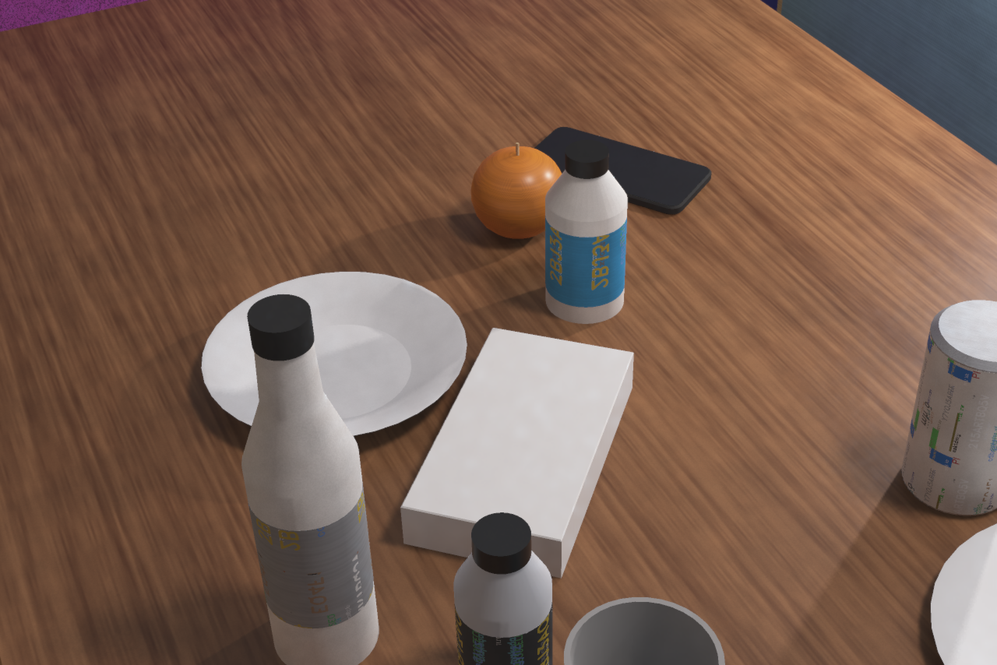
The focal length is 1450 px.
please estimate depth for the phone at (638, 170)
119.5 cm.
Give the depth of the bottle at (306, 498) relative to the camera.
72.2 cm.
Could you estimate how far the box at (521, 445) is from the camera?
90.3 cm.
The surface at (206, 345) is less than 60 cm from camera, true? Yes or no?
No.
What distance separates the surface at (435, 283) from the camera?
109.3 cm.
